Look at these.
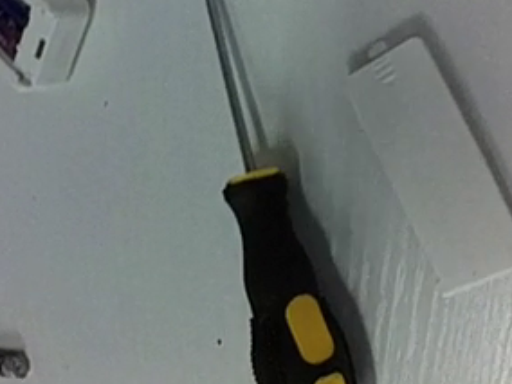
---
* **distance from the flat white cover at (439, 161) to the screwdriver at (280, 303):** 0.054 m
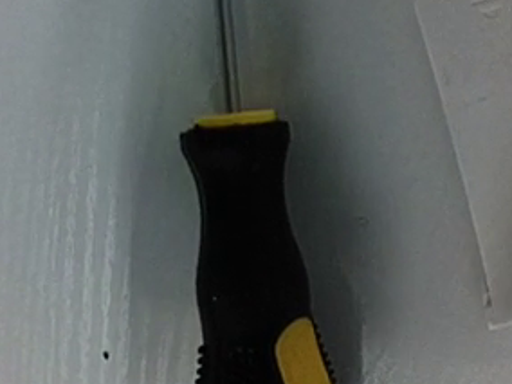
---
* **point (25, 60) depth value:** 0.116 m
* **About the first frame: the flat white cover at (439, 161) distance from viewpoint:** 0.147 m
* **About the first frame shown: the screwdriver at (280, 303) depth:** 0.159 m
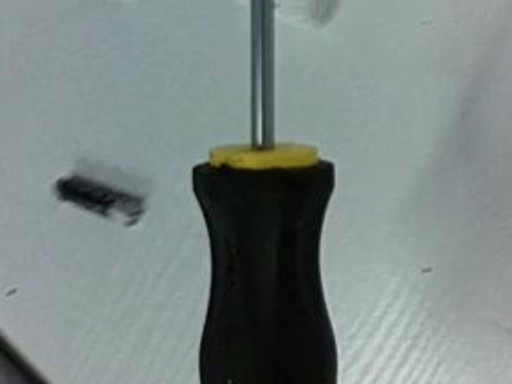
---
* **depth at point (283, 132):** 0.242 m
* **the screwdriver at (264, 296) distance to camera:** 0.079 m
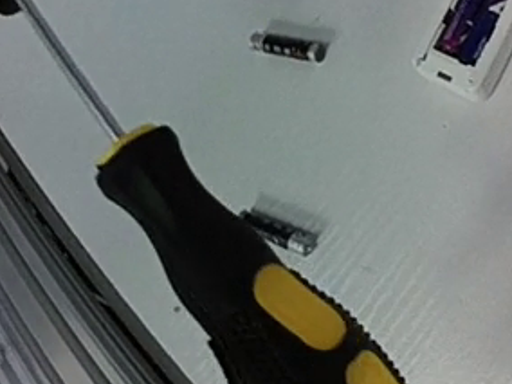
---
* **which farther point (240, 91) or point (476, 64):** point (240, 91)
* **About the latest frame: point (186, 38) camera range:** 0.362 m
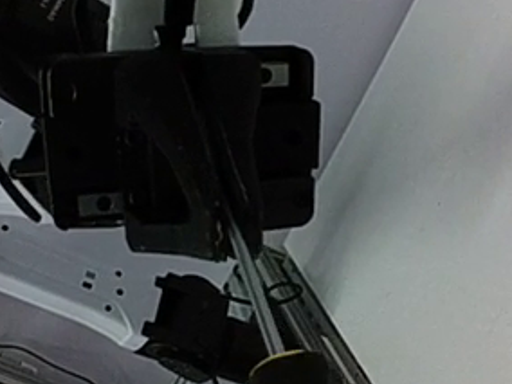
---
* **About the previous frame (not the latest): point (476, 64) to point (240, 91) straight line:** 0.134 m
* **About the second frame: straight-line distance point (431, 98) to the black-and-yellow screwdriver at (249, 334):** 0.049 m
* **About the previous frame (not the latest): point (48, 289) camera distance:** 0.378 m
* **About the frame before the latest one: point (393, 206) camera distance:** 0.278 m
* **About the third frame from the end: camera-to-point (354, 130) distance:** 0.229 m
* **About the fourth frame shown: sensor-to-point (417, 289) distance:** 0.265 m
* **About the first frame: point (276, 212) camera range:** 0.162 m
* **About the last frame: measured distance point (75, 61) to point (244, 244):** 0.093 m
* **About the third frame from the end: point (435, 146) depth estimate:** 0.216 m
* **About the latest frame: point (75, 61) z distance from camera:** 0.197 m
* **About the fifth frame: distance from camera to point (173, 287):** 0.565 m
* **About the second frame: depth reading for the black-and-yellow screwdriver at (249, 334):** 0.098 m
